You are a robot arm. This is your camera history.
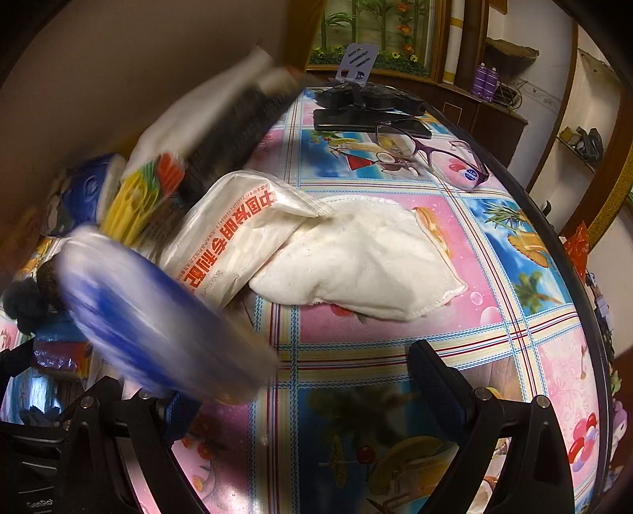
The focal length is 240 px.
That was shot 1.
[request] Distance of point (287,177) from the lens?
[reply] 0.206 m
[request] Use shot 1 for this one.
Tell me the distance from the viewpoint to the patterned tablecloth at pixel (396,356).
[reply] 0.115 m
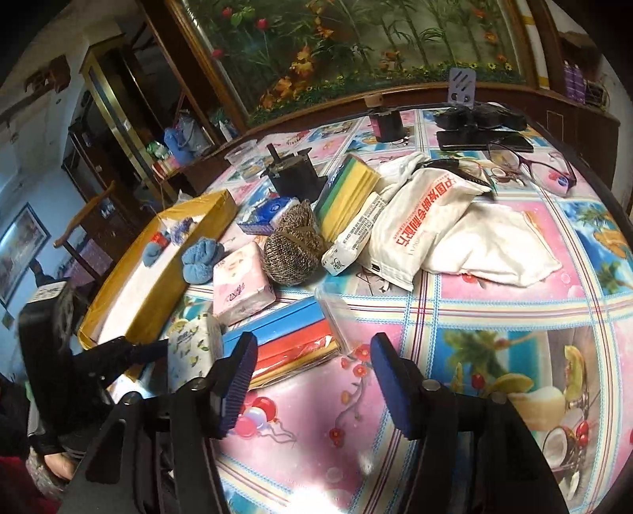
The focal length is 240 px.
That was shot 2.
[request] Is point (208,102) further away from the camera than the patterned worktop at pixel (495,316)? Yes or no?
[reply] yes
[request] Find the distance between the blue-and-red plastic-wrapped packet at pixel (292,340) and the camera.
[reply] 0.159 m
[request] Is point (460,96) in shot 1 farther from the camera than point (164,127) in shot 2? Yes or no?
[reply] no
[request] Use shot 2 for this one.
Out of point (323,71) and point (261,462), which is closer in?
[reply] point (261,462)
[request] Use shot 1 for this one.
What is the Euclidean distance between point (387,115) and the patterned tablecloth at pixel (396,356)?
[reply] 0.345 m
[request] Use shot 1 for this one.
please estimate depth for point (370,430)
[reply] 0.094 m
